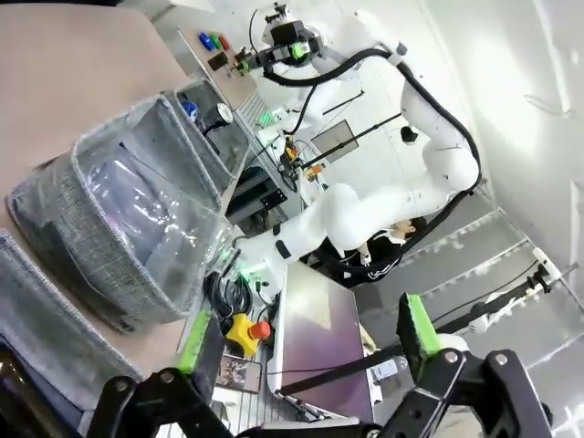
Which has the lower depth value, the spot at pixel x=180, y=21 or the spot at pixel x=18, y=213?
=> Should be the spot at pixel x=18, y=213.
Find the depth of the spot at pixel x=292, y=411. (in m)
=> Its depth is about 0.806 metres.
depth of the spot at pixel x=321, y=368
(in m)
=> That's 0.896 metres.
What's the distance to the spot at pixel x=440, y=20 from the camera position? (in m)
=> Close to 2.589 metres.
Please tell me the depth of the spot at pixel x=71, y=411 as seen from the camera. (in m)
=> Looks like 0.224 metres.
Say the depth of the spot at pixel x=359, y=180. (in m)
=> It's about 3.494 metres away.
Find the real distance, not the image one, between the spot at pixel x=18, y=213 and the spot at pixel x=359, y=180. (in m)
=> Close to 3.417 metres.
